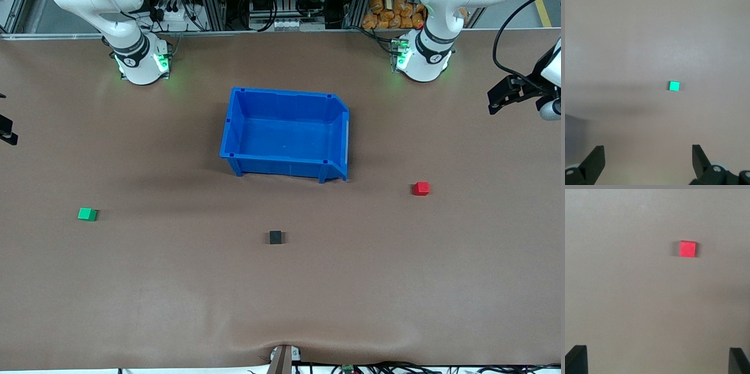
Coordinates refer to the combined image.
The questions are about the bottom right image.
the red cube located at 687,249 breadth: 3.6 cm
